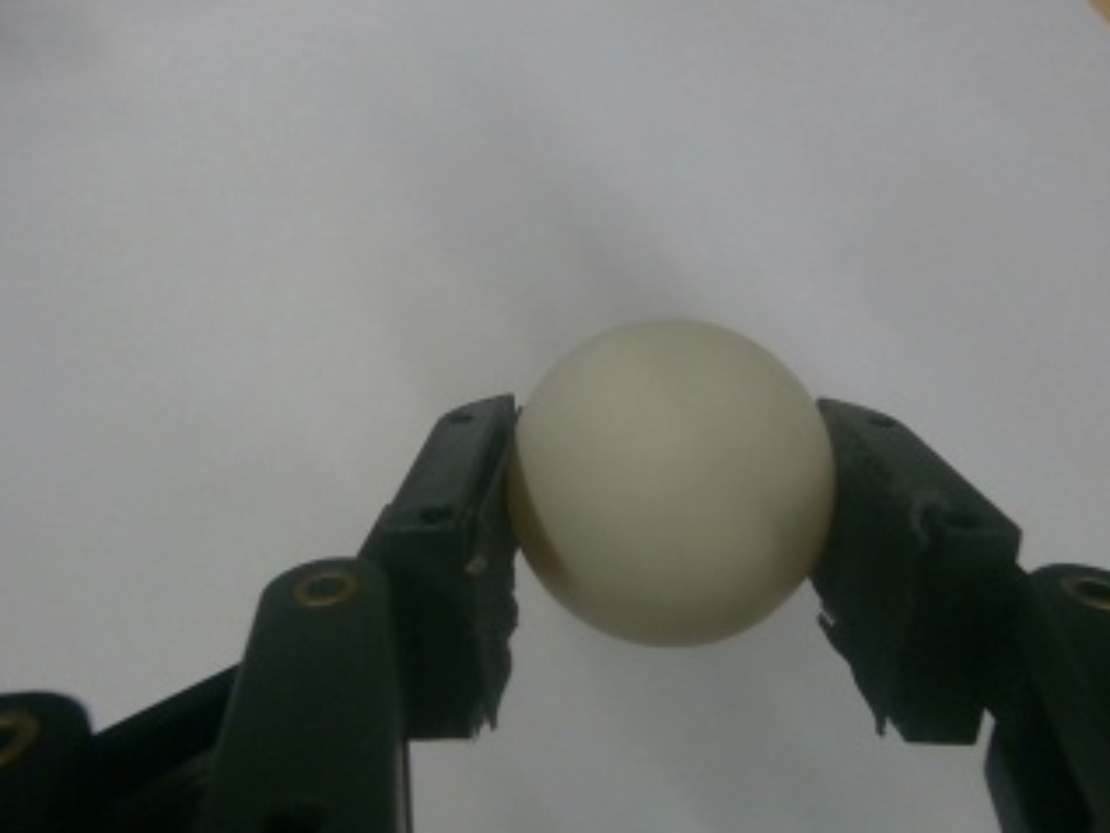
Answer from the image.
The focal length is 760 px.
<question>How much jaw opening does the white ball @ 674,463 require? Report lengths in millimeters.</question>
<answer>39 mm</answer>
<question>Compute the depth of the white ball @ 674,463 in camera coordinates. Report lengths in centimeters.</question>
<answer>8.2 cm</answer>
